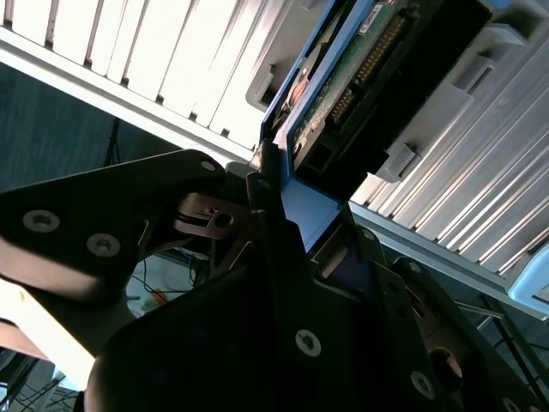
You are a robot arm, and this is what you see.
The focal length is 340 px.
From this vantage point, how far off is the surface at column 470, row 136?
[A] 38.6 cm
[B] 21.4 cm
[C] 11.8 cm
A
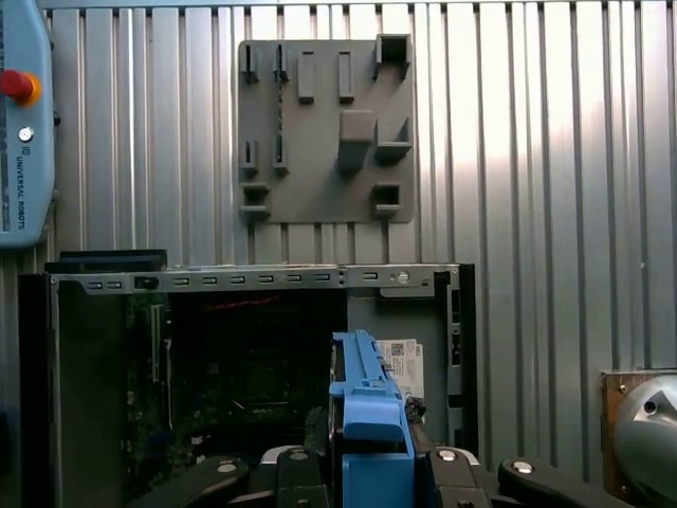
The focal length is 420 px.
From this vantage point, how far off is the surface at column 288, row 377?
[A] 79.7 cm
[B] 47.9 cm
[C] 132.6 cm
B
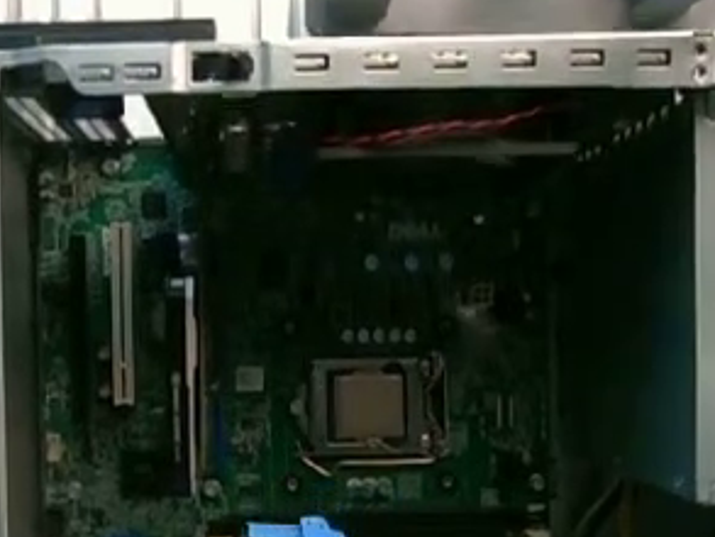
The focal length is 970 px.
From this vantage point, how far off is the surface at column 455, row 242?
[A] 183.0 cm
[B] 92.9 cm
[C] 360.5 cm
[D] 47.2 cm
D
